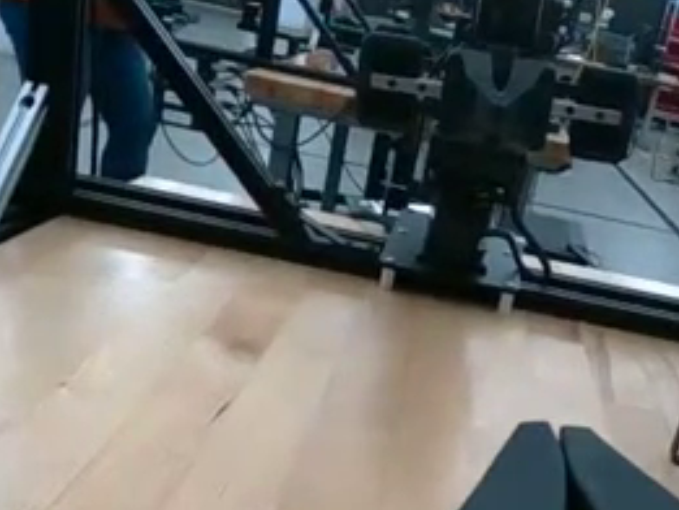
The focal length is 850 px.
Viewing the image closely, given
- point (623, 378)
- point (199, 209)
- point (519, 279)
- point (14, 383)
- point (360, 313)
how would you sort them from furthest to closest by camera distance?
point (199, 209)
point (519, 279)
point (360, 313)
point (623, 378)
point (14, 383)

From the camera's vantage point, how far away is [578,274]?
0.82 meters

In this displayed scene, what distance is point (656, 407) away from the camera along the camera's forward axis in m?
0.58

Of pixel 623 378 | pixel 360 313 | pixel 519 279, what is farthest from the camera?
pixel 519 279

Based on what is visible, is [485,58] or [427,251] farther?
[427,251]

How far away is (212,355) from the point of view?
56.5cm

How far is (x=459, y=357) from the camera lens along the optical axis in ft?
2.03

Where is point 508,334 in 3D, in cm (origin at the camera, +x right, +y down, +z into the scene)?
(14.1, 6.5, 68.2)

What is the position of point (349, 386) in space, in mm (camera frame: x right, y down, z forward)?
(8, 85, 547)

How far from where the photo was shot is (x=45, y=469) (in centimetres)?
41.7

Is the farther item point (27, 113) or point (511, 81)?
point (27, 113)

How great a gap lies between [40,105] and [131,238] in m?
0.13

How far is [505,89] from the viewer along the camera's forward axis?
1.767 ft

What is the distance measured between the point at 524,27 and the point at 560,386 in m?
0.26

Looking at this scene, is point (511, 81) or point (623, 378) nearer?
point (511, 81)

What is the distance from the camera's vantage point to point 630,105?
577 millimetres

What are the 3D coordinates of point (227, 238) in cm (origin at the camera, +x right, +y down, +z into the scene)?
(-9.5, -1.4, 77.9)

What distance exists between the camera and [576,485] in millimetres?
82

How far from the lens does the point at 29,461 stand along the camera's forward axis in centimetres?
42.2

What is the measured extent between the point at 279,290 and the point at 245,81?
4.555 feet

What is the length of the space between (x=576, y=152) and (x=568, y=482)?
0.54 metres

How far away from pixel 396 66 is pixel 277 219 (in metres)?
0.21

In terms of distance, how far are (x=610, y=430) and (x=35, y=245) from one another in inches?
18.37
